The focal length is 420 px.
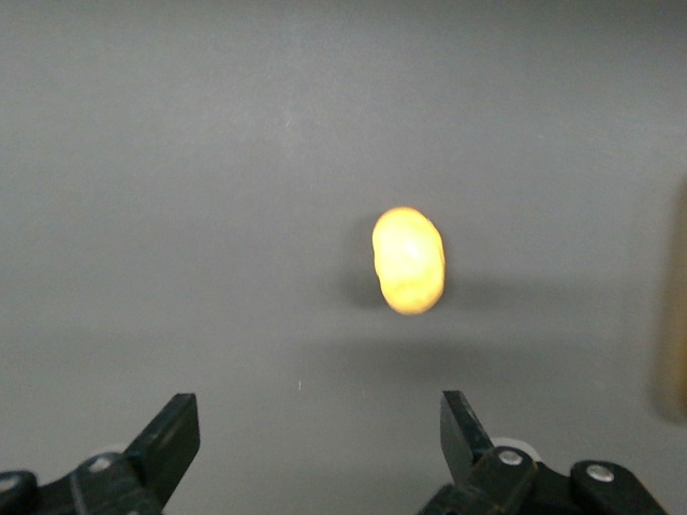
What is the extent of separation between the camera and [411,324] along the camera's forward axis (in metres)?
0.421

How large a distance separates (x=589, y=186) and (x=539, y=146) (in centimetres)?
6.2

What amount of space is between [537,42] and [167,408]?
410mm

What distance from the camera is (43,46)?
390 mm

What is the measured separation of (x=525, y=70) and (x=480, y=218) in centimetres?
13.9

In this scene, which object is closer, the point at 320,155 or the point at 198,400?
the point at 320,155

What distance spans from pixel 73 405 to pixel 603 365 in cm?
56.5

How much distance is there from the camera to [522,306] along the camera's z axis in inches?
16.24

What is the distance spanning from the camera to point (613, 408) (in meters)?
0.427

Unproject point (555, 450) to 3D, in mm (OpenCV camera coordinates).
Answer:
(221, 200, 438)

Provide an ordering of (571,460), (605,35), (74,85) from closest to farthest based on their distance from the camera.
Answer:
(605,35) < (74,85) < (571,460)

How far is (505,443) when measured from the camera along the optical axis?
1.430 ft

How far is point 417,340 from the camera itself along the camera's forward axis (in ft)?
1.389

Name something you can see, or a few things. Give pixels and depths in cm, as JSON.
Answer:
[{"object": "potato", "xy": [408, 261], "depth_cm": 35.2}]

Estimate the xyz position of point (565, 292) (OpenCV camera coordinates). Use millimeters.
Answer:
(215, 30, 408)

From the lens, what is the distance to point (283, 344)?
0.431 metres

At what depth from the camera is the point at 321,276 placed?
0.417 metres

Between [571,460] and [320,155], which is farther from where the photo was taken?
[571,460]
